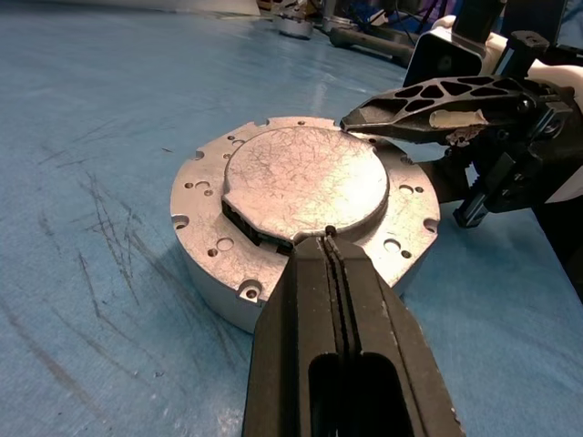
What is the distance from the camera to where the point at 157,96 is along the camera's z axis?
27.1cm

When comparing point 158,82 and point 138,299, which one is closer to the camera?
point 138,299

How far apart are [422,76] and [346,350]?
0.182 m

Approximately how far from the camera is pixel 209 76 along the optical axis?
34.0cm

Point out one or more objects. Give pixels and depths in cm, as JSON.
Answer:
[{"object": "lid", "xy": [301, 178], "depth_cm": 12.4}]

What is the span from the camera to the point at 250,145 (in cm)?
13.6

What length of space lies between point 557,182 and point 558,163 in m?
0.012

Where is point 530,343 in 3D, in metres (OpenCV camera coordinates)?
(0.089, 0.046, 0.134)

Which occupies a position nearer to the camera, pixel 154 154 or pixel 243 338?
pixel 243 338

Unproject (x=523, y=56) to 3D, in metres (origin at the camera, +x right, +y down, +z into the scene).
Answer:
(0.095, -0.069, 0.147)

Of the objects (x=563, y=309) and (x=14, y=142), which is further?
(x=14, y=142)

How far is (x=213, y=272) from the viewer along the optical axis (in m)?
0.104

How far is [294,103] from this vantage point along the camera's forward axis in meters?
0.324

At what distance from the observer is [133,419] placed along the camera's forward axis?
8.7 centimetres

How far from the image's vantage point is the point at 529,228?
0.209 meters

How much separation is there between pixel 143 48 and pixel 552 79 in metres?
0.375

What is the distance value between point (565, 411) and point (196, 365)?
115 mm

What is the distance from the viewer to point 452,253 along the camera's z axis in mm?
172
